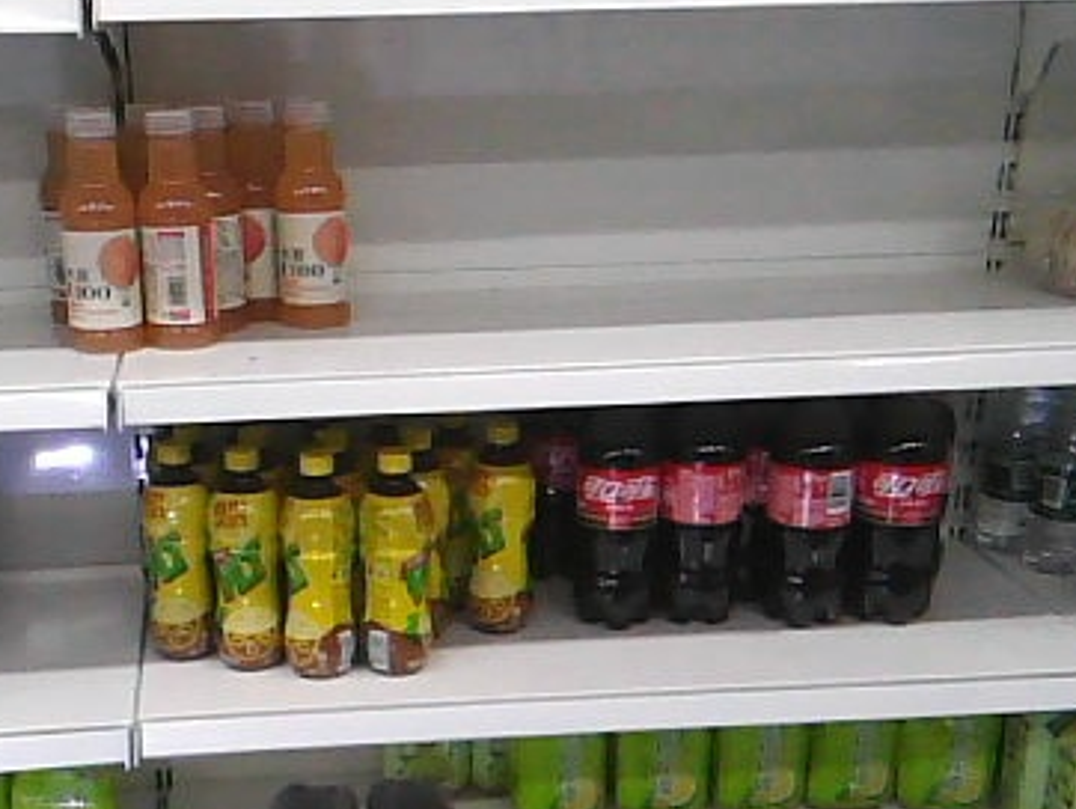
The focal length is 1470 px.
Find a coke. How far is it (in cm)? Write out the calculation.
Position in the image: (905, 480)
Edge pixels: (856, 504), (944, 515)
Span in pixels = √((944 - 856)² + (515 - 504)²) = 89 px
True span ≈ 8.3 cm
Distance = focal length × true span / span in pixels = 1470 × 8.3 / 89 = 137.1 cm
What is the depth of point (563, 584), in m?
1.506
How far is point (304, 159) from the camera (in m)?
1.301
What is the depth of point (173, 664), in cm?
136.4
